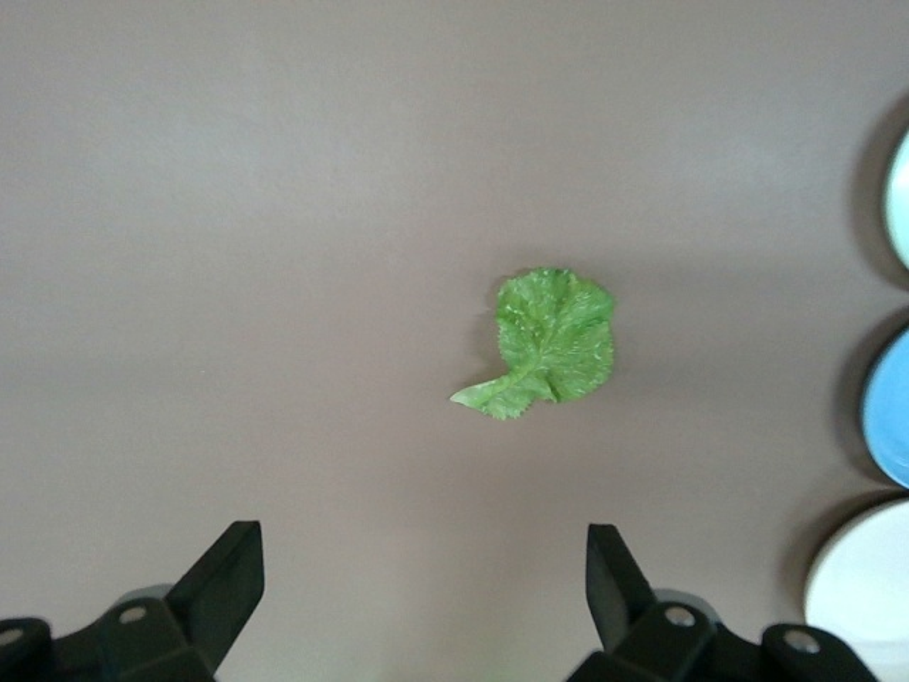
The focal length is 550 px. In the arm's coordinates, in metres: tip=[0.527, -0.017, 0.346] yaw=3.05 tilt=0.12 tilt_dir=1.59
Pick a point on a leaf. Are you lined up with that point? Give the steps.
Leaf: pixel (554, 313)
Where the gripper would land: (442, 334)
Error right in the picture ≈ 0.102 m
Error up in the picture ≈ 0.019 m
Picture right, in the arm's axes = (cos(yaw), sin(yaw)) = (cos(3.05), sin(3.05)) = (-0.996, 0.091)
Picture up, in the arm's axes = (-sin(yaw), cos(yaw)) = (-0.091, -0.996)
Move = error right × picture right + error up × picture up = 0.102 × (-0.996, 0.091) + 0.019 × (-0.091, -0.996) = (-0.103, -0.010) m
Target = tip + move = (0.527, -0.017) + (-0.103, -0.010) = (0.424, -0.027) m
Distance to move = √((-0.103)² + (-0.010)²) = 0.103 m
Lined up (within 0.02 m)? 0.103 ≥ 0.02, so no
